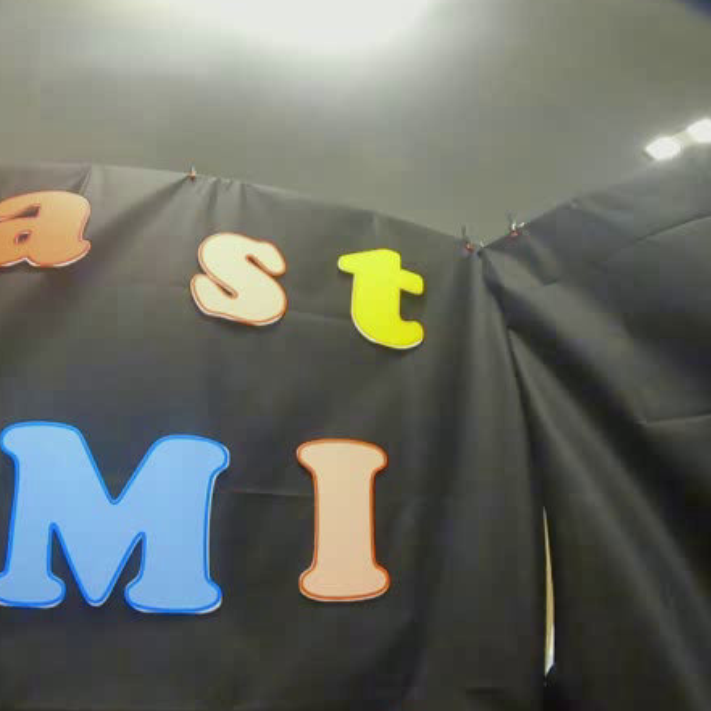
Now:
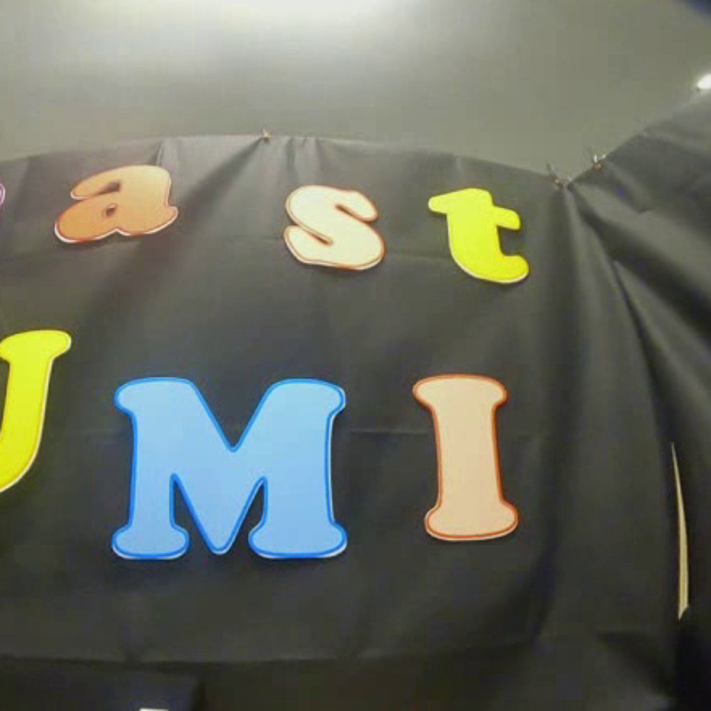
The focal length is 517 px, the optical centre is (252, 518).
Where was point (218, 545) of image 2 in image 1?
[94, 597]
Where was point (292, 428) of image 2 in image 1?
[174, 483]
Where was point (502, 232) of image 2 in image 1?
[404, 296]
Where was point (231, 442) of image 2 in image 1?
[112, 494]
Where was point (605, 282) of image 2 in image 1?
[497, 353]
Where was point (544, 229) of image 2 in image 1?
[447, 295]
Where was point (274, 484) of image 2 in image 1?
[153, 539]
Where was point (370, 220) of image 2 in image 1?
[277, 274]
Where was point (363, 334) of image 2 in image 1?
[254, 392]
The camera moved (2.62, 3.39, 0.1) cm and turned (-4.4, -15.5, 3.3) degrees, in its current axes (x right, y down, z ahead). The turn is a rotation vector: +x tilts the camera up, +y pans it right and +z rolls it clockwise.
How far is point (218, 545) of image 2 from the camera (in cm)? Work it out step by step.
Same point in image 1: (94, 597)
Lens distortion: too large to triangulate
Estimated depth ≈ 72.2 cm
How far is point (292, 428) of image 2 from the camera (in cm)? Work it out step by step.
Same point in image 1: (174, 483)
Lens distortion: too large to triangulate
Estimated depth ≈ 74.9 cm
